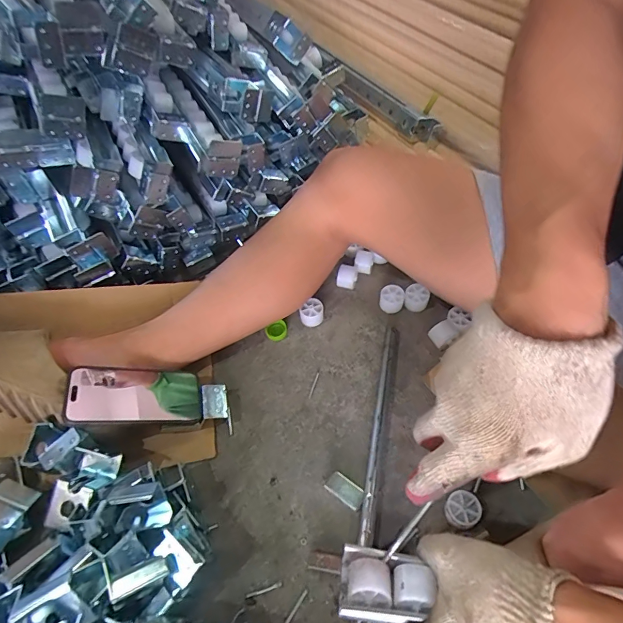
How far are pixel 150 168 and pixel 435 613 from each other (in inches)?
22.95

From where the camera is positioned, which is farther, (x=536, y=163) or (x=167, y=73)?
(x=167, y=73)

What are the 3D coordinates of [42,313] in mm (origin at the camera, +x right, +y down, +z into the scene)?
(-345, 2, 519)

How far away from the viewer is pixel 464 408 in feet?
0.789

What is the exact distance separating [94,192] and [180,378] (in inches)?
10.72

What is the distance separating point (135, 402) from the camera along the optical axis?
468 millimetres

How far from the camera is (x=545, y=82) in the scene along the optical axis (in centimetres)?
26.2

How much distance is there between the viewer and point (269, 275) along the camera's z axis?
1.773 ft

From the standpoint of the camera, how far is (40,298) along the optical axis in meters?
0.526

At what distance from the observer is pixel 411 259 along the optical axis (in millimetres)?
527

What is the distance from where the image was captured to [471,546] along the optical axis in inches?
11.93

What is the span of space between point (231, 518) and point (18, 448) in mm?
299

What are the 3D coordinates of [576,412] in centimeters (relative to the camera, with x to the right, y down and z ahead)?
(14.0, 5.3, 21.4)

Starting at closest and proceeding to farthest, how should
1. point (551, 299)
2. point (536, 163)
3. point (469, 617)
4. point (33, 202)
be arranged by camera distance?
point (551, 299)
point (536, 163)
point (469, 617)
point (33, 202)

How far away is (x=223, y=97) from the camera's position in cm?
58.1

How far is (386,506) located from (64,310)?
472mm

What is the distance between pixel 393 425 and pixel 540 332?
0.328 meters

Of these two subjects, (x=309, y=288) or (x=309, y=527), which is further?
(x=309, y=288)

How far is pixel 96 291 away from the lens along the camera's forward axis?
55.4 cm

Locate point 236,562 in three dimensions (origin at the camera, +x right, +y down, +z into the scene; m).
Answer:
(-0.081, 0.272, 0.440)

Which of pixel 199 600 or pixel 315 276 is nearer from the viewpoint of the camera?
pixel 199 600

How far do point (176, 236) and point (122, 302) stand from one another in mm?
137

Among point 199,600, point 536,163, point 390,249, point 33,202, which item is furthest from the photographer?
point 33,202
